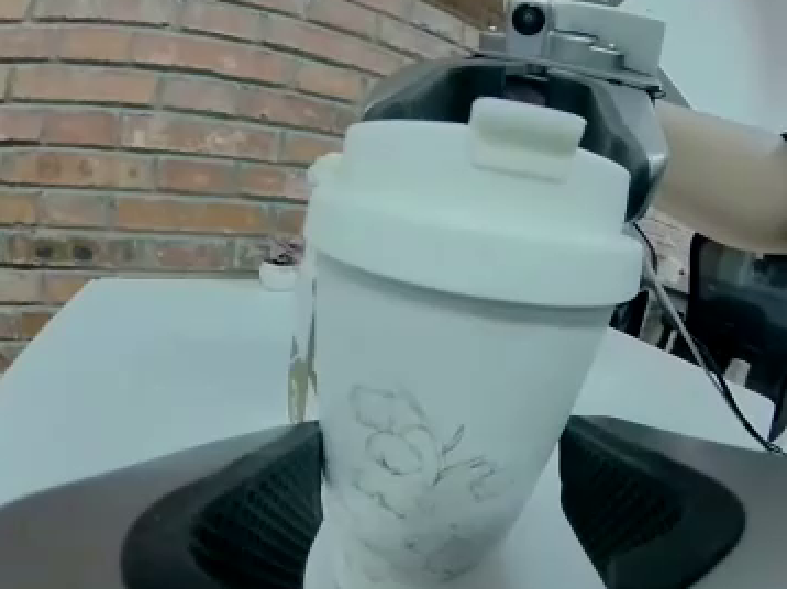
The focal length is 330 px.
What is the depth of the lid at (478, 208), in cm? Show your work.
Real size ≈ 3.0 cm
Edges: (466, 296), (494, 100)
Size in the image = √((494 − 466)² + (296 − 100)²) = 198 px
Depth = focal length × real size ÷ size in the image = 330 × 3.0 ÷ 198 = 5.0 cm
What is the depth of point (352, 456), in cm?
6.9
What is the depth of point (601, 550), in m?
0.062
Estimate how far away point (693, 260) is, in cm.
91.2
